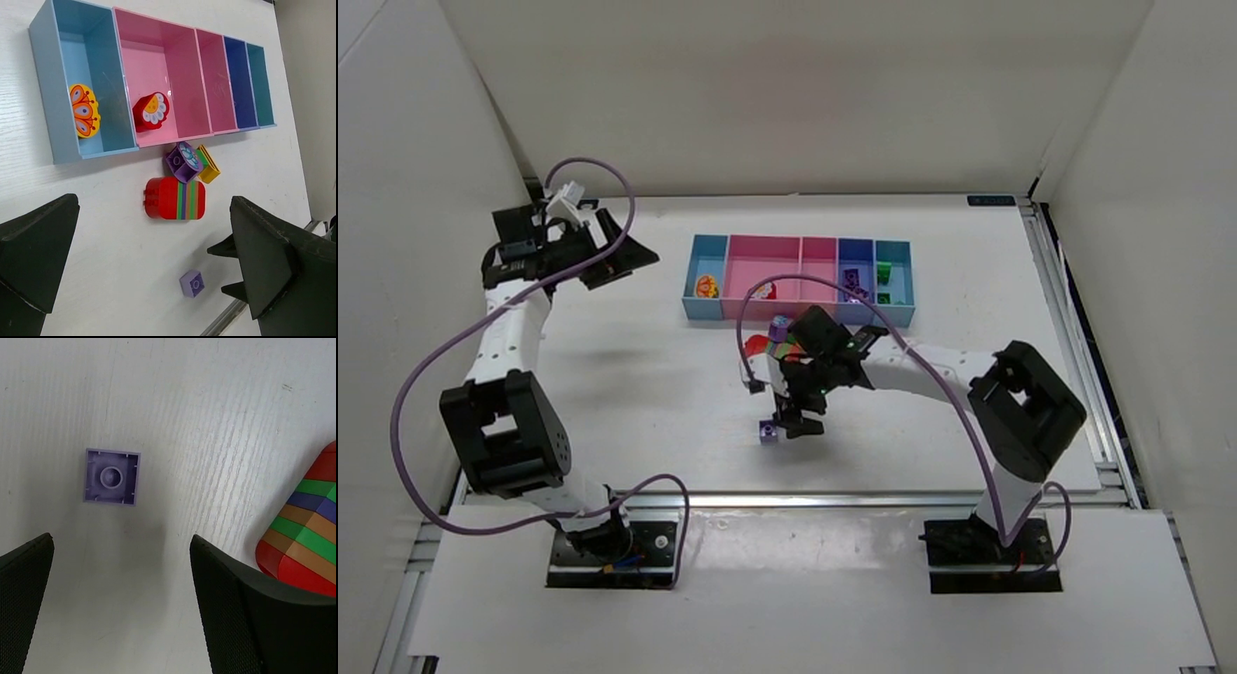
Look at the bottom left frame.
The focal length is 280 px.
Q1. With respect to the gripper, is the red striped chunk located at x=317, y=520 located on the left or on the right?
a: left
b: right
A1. b

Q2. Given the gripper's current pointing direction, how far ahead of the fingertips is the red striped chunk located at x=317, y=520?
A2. 1.0 cm

